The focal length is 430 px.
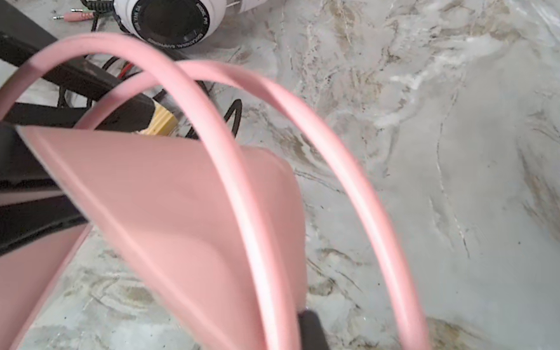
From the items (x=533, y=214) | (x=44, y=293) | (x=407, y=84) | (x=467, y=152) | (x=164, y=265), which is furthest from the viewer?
(x=407, y=84)

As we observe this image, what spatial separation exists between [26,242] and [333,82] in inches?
11.35

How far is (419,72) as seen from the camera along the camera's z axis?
0.374 metres

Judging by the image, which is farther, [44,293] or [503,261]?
[503,261]

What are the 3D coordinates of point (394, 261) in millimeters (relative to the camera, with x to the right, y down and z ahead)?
(24, 16, 92)

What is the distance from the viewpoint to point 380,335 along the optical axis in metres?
0.308

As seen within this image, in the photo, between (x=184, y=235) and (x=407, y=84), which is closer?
(x=184, y=235)

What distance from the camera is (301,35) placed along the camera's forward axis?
15.83 inches

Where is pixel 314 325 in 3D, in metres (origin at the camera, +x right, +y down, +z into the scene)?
(0.007, 0.027, 0.093)

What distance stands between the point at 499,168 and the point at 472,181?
0.082 feet

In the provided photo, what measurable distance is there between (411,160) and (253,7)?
0.703 ft

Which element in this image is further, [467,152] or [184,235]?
[467,152]

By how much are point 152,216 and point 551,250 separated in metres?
0.316

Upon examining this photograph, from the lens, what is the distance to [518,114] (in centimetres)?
35.1

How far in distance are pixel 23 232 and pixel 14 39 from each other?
5.7cm

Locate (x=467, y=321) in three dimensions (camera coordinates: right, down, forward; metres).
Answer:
(0.125, 0.088, 0.305)

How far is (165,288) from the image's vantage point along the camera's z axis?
7.9 cm

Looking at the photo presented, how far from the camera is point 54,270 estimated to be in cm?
15.8

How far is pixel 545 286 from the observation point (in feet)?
1.005

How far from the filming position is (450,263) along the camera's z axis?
0.318 metres

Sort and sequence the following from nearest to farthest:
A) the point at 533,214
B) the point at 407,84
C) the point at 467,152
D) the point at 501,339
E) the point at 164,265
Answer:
the point at 164,265 < the point at 501,339 < the point at 533,214 < the point at 467,152 < the point at 407,84

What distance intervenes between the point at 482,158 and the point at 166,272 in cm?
31.9

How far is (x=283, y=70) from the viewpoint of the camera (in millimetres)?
390
